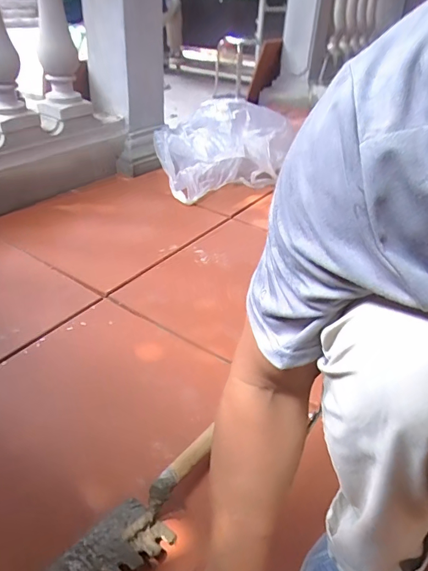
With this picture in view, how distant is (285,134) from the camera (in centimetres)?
150.4

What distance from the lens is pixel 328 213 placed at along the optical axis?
0.226 meters

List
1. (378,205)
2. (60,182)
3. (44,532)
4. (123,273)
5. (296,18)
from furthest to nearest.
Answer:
(296,18)
(60,182)
(123,273)
(44,532)
(378,205)

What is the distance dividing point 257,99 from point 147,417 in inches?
84.98

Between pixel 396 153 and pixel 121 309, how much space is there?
0.781 metres

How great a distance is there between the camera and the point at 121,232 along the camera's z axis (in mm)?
1260

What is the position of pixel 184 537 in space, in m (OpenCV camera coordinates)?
(-0.038, 0.316, 0.538)

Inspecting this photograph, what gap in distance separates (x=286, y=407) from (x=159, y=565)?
0.922ft

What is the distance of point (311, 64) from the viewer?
7.740 ft

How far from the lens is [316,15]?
2238 mm

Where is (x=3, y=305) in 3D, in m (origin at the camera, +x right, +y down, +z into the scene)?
(-0.447, 0.041, 0.911)

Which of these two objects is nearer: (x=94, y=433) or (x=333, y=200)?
(x=333, y=200)

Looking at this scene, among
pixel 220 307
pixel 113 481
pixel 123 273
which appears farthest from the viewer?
pixel 123 273

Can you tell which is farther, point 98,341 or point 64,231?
point 64,231

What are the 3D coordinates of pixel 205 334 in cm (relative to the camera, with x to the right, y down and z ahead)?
(-1.7, 9.8, 85.8)

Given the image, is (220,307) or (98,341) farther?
(220,307)

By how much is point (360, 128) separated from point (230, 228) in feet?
3.346

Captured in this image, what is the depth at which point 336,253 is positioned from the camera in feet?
0.759

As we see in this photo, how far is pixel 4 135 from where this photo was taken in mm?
1204

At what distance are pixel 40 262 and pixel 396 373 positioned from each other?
987mm

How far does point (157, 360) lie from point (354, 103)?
64.5 cm

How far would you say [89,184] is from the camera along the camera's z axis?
1.438 meters

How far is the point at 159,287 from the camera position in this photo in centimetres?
98.3
